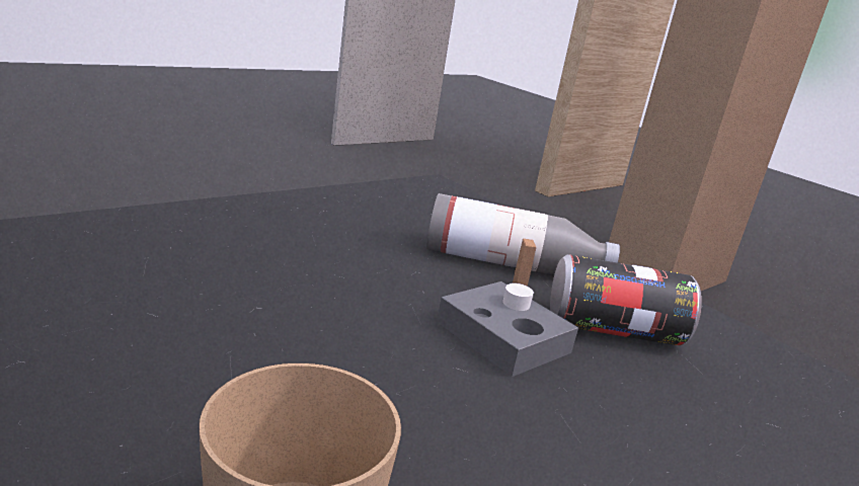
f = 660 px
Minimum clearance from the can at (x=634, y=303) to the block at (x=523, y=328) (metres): 0.009 meters
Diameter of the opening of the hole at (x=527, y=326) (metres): 0.027 meters
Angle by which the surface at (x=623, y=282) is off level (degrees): 38°
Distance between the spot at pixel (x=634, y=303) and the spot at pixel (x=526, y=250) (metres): 0.115 meters
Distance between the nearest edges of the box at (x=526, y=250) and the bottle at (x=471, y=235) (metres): 0.027 meters
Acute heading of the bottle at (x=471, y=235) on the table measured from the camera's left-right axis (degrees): 9°
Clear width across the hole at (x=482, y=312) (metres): 0.016 meters
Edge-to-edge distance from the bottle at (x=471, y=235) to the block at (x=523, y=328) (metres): 0.074 meters
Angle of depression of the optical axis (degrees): 23°
